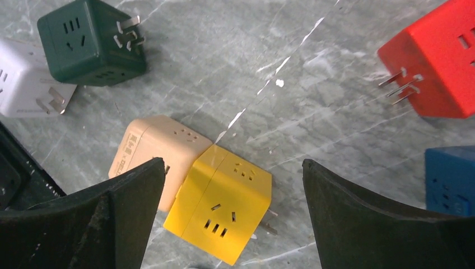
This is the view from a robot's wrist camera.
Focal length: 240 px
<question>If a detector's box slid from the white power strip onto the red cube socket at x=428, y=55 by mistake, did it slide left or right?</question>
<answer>Right</answer>
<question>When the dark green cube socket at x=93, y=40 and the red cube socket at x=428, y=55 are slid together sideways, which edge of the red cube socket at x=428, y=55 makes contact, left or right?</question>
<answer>Left</answer>
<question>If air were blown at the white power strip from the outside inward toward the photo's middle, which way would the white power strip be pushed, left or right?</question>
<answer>Right</answer>
